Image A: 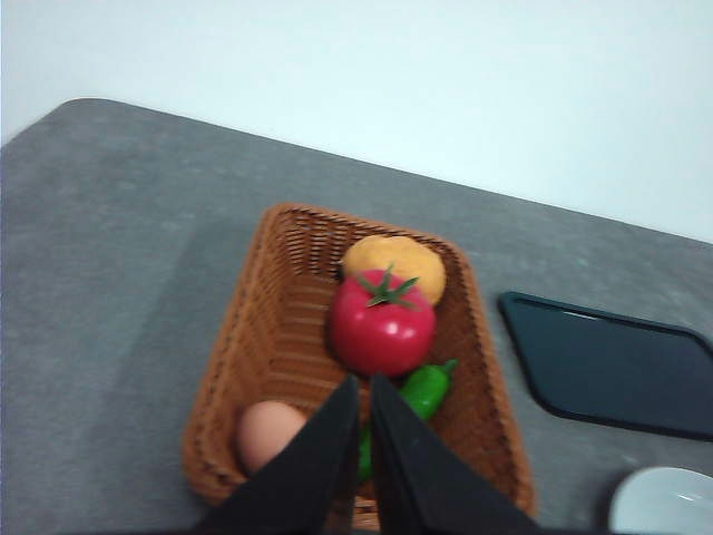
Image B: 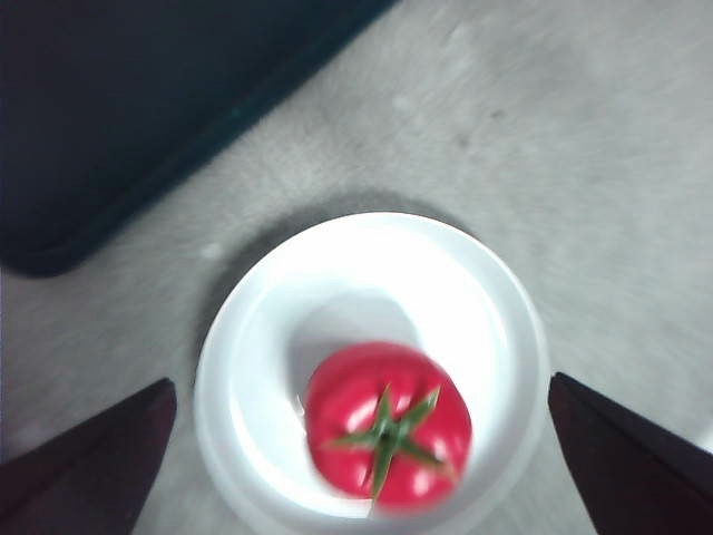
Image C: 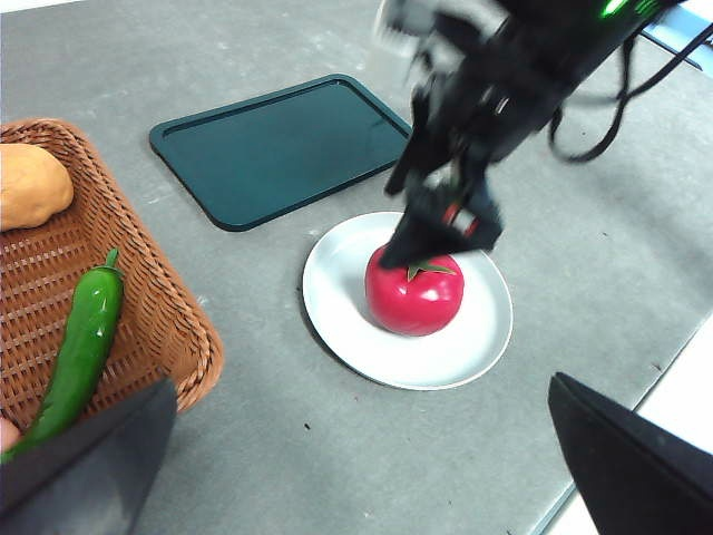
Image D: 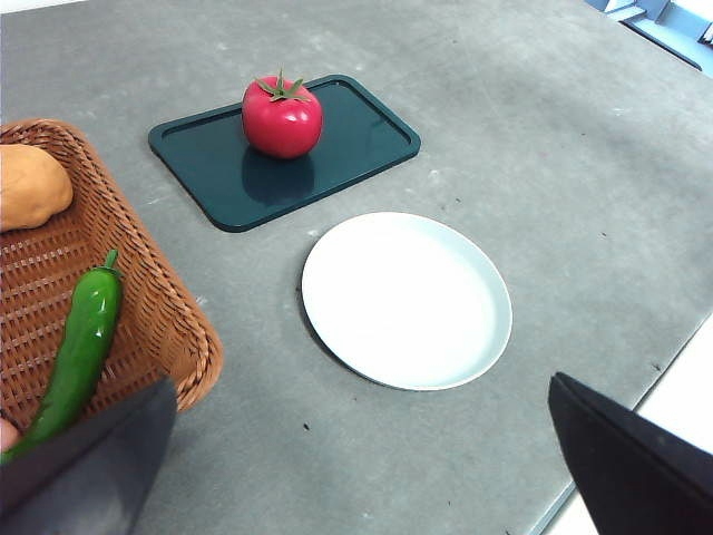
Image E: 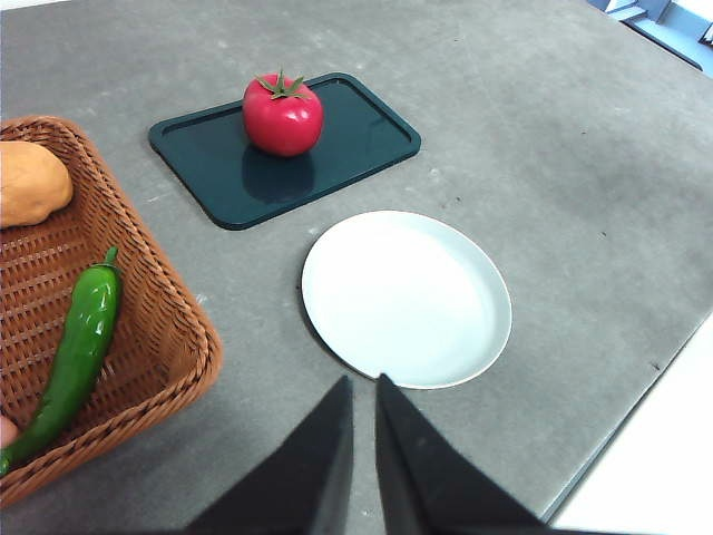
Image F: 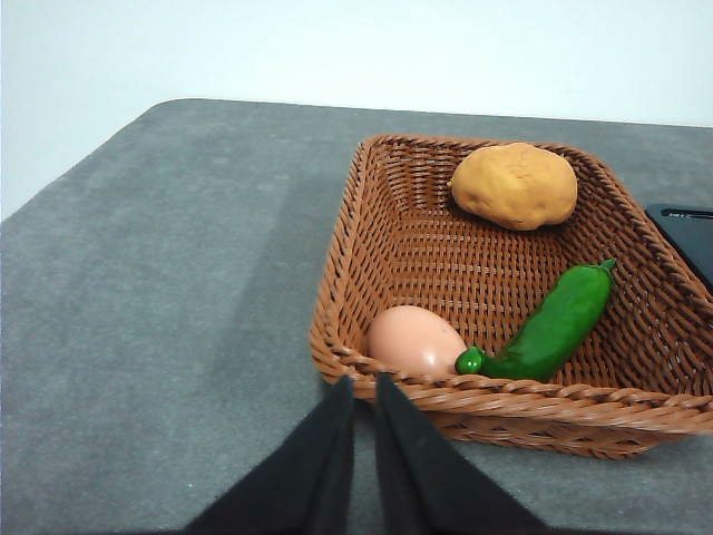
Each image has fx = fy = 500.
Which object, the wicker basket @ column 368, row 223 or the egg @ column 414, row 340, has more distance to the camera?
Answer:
The wicker basket.
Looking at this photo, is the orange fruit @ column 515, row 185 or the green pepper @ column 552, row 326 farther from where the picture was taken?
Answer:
The orange fruit.
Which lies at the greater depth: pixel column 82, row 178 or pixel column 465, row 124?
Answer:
Pixel column 465, row 124.
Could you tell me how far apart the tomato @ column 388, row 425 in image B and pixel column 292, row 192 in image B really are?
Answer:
12.6 centimetres.
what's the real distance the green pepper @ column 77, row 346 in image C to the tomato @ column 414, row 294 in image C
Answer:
23.6 centimetres.
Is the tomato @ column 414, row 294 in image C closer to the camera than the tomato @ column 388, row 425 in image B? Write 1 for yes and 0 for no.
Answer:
0
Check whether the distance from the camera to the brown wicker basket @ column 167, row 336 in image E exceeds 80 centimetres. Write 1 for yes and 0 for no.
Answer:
0
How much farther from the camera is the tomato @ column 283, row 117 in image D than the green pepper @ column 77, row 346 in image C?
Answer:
15.7 centimetres.
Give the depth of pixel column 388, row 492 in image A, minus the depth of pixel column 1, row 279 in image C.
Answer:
-29.2 centimetres.
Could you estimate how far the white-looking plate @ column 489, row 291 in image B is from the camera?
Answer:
28.0 centimetres.
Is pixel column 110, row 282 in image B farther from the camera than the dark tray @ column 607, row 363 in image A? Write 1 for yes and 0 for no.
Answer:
0
